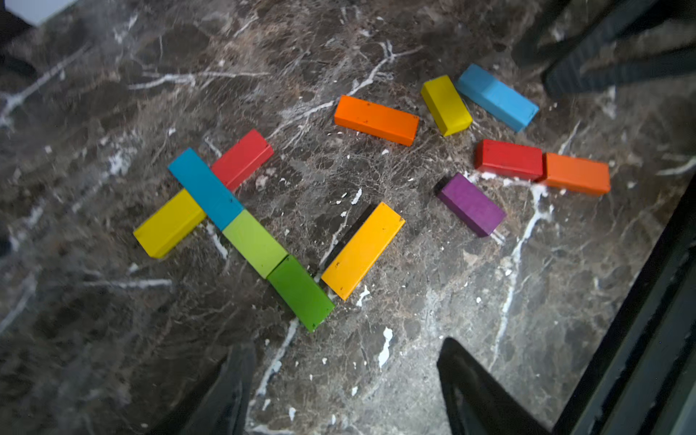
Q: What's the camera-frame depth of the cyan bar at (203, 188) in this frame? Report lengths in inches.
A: Around 9.6 in
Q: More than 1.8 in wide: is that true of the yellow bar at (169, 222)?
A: No
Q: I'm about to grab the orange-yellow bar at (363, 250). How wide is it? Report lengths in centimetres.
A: Around 2.9 cm
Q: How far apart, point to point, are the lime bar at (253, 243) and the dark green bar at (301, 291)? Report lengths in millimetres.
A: Around 62 mm
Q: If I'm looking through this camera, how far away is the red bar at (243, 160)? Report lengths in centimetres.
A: Around 25.1 cm
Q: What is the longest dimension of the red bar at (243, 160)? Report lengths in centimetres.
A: Around 6.0 cm
